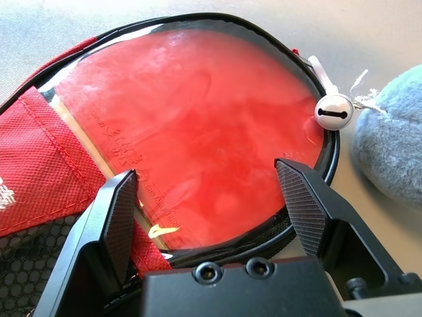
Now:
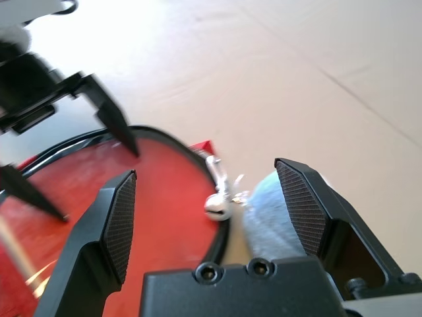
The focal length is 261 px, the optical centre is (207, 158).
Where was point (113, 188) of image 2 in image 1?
on the gripper
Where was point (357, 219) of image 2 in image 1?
on the gripper
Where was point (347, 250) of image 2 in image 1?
on the gripper
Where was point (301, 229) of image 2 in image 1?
on the gripper
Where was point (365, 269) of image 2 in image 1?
on the gripper
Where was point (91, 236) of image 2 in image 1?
on the gripper
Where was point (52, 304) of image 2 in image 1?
on the gripper
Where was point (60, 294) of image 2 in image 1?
on the gripper
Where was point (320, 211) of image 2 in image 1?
on the gripper
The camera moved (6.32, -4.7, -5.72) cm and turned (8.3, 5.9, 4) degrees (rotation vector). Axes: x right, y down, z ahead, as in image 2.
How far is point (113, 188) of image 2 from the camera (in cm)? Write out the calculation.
In image 1: it moves with the camera, so can't triangulate
Depth by eye ≈ 9.8 cm
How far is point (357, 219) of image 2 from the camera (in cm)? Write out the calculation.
In image 1: it moves with the camera, so can't triangulate
Depth by eye ≈ 7.9 cm
